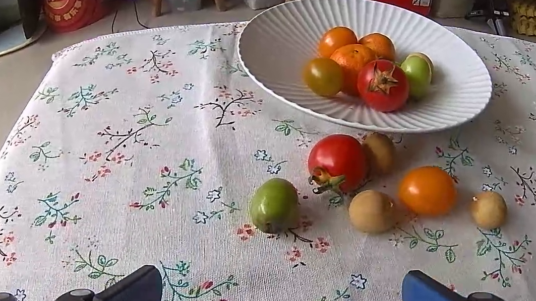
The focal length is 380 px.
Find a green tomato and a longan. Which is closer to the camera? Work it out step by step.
Green tomato: at (274, 206), depth: about 20.7 cm
Longan: at (379, 153), depth: about 23.8 cm
Compare the depths: 20.7 < 23.8
Answer: green tomato
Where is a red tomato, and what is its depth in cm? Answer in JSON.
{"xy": [338, 163], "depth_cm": 22.3}
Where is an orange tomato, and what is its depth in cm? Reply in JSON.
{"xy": [427, 191], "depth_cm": 21.7}
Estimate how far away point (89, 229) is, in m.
0.215
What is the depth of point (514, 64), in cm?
38.7
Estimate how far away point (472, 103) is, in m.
0.251
